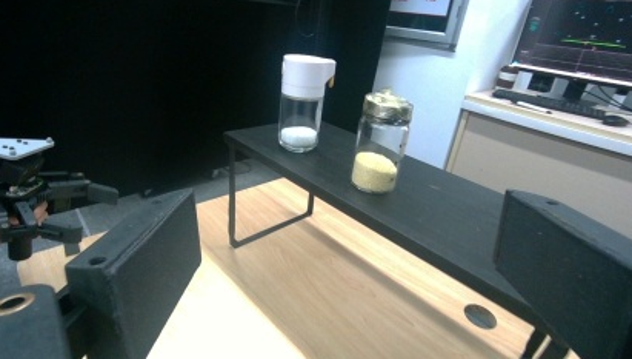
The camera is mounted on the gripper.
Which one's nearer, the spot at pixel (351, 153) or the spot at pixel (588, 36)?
I'd say the spot at pixel (351, 153).
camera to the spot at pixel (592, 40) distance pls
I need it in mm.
About 1567 mm.
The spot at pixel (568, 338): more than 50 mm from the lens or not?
Yes
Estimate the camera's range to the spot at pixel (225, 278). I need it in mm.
563 mm from the camera.
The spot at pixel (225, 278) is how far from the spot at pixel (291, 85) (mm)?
~334 mm
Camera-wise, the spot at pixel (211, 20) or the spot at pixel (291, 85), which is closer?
The spot at pixel (291, 85) sits closer.
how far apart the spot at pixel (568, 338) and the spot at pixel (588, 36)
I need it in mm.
The distance is about 2070 mm.
